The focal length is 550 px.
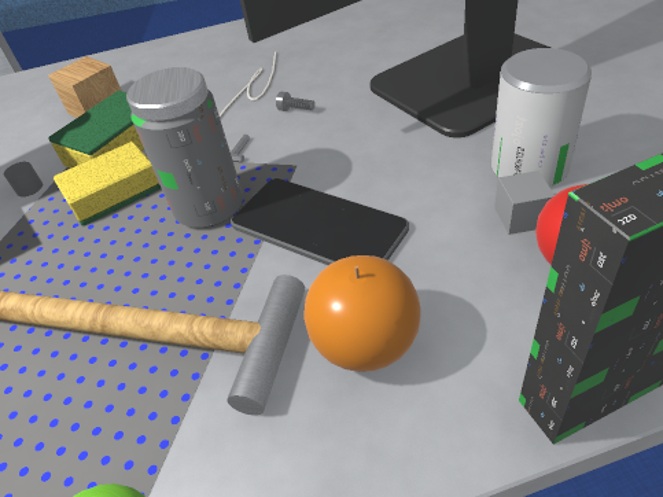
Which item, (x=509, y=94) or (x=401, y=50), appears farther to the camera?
(x=401, y=50)

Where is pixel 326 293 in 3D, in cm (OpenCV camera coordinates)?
(-0.4, 3.0, 37.0)

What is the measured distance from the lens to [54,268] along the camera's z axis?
20.68 inches

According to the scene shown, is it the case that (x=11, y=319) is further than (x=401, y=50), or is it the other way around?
(x=401, y=50)

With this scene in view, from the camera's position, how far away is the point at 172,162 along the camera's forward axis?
0.48 meters

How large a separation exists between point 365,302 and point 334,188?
224 millimetres

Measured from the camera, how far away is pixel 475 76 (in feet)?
2.07

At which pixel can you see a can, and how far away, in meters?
[540,113], 0.460 meters

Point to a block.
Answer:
(522, 201)

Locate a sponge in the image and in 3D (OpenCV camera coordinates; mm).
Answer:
[107, 183], at (-225, -66, 555)

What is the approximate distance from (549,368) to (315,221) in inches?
10.25

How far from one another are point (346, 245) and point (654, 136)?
1.122ft

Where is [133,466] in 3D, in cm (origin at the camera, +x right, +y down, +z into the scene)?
(-13.4, 14.8, 37.7)

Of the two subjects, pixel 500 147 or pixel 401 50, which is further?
pixel 401 50

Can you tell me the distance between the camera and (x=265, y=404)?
15.18 inches

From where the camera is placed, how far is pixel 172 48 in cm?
84.1

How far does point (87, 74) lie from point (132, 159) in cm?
18.5

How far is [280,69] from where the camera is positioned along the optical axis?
2.472 feet

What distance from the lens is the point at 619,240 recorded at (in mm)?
225

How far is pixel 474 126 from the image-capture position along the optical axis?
0.59 metres
